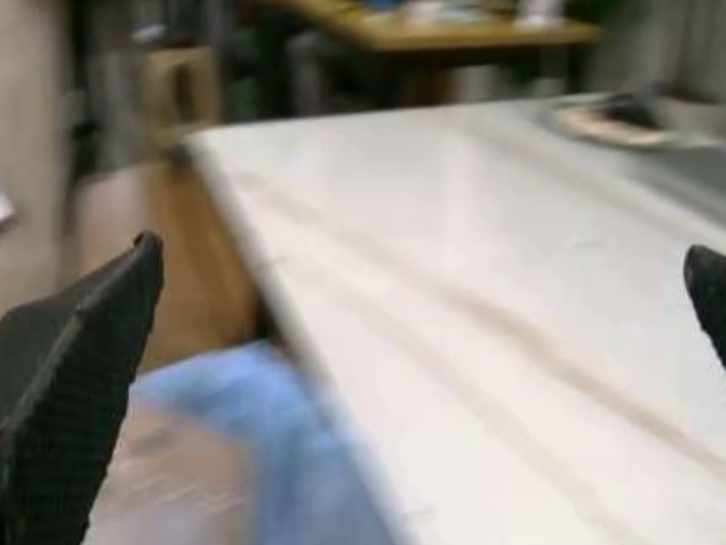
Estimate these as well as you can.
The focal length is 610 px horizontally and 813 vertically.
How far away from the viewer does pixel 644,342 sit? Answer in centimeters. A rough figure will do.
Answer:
50 cm.
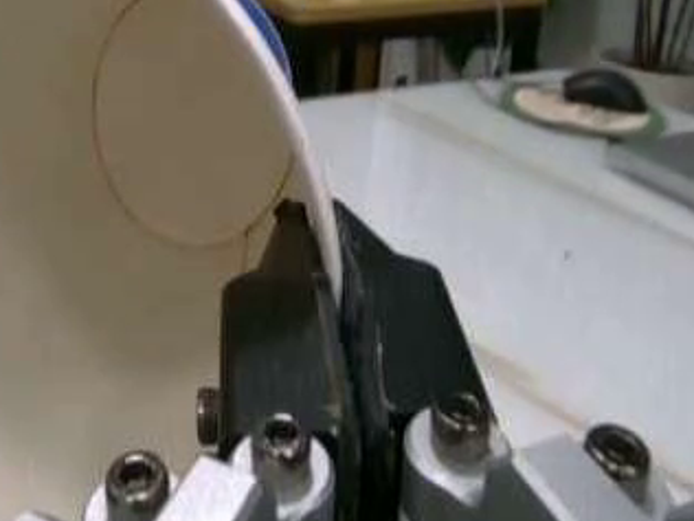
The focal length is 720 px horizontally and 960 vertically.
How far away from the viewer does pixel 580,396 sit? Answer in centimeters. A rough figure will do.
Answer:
50 cm.
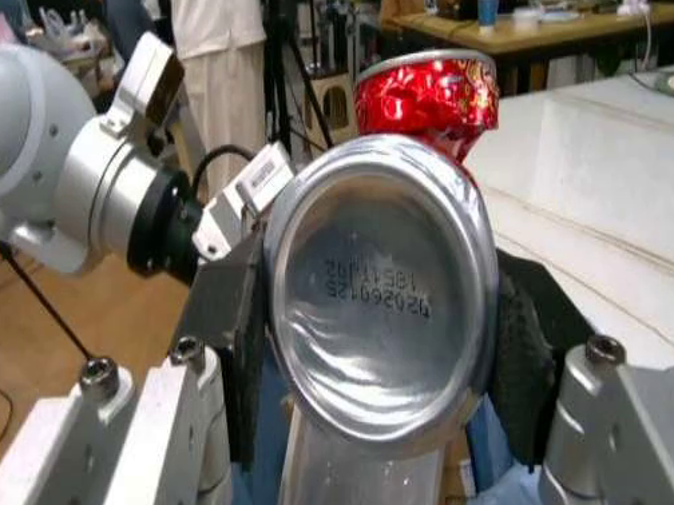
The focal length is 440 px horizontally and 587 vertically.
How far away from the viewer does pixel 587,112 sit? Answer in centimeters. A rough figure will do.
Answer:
79 cm.
